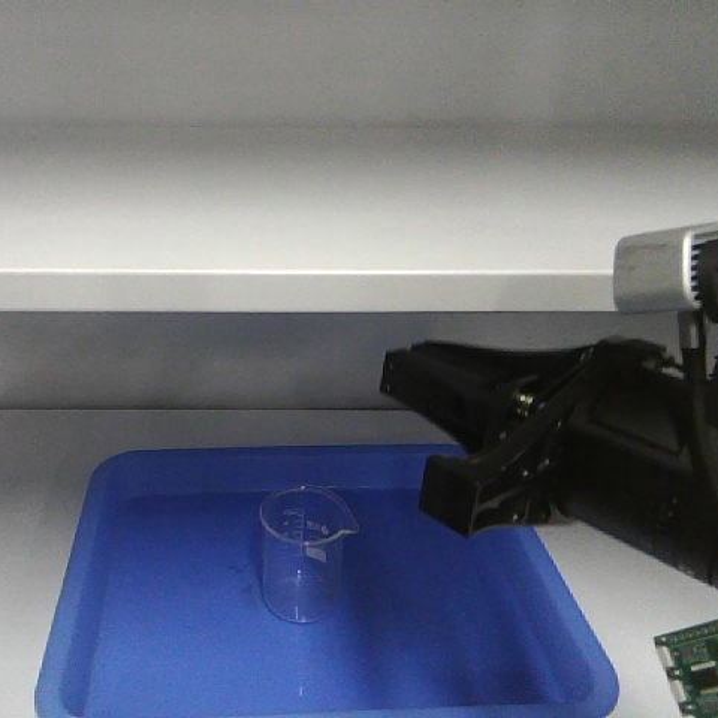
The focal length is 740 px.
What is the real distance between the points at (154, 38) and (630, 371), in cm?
49.5
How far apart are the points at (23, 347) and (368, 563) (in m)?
0.40
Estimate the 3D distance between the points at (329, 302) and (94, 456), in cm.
41.5
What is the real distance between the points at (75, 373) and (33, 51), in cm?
29.7
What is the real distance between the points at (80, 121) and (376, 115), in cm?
25.6
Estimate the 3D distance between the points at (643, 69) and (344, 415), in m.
0.40
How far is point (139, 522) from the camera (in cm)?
58.6
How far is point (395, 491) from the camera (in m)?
0.62
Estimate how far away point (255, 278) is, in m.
0.31
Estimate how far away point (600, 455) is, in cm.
25.0
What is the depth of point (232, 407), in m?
0.75
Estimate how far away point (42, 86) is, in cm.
62.5
